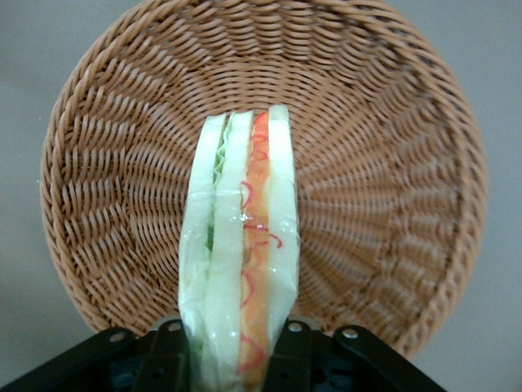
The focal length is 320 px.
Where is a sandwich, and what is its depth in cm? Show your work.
Pixel: (241, 254)
Opposite edges: (179, 247), (299, 249)
Size in the image = √((299 - 179)² + (249 - 247)²) = 120 px
Physical size ≈ 5.0 cm
Depth = focal length · physical size / size in the image = 320 · 5.0 / 120 = 13.3 cm
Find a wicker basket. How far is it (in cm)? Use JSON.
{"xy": [391, 163], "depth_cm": 23.6}
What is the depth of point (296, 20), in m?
0.200
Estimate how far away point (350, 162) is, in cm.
23.6
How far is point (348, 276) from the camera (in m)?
0.251
